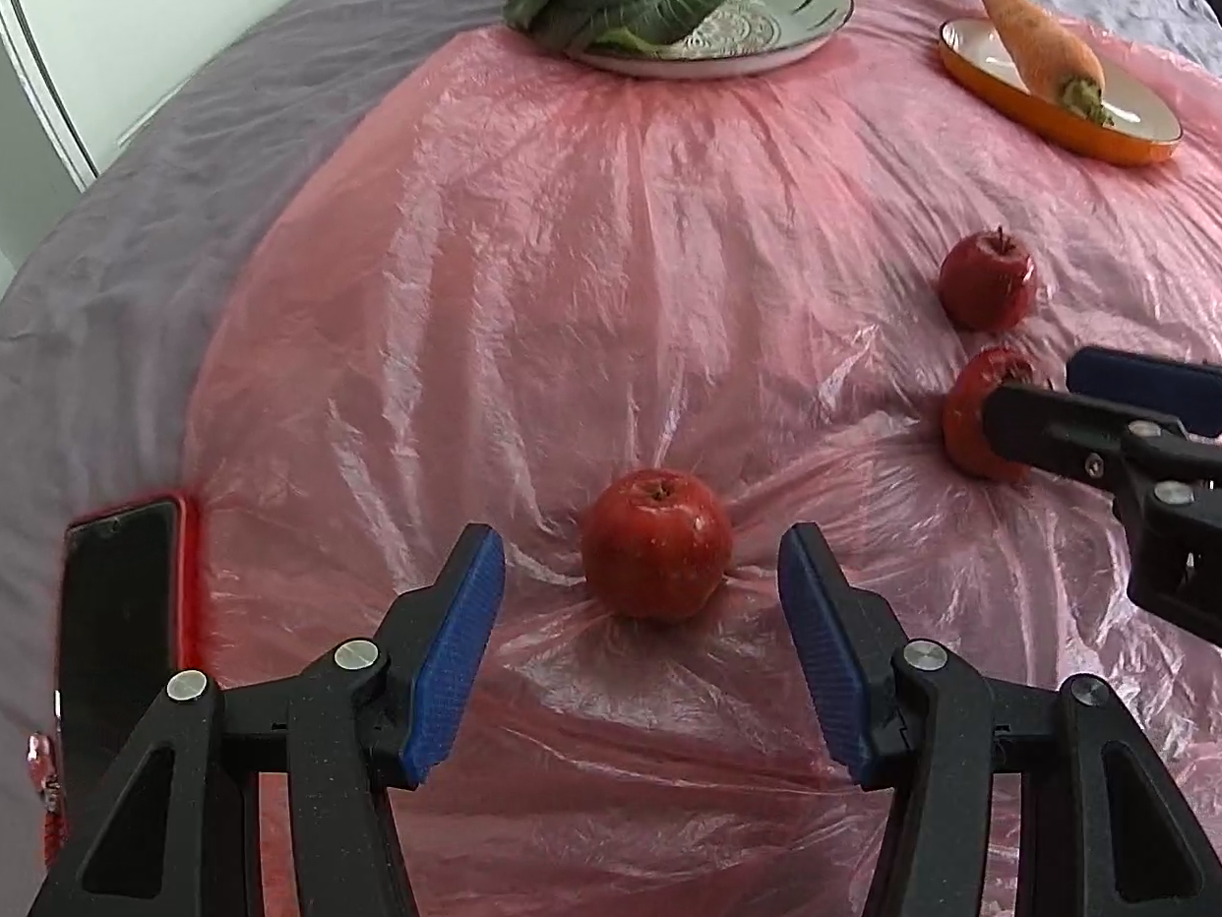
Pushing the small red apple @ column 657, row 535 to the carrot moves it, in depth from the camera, farther
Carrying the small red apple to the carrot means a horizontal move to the right in the frame.
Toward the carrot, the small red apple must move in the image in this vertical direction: up.
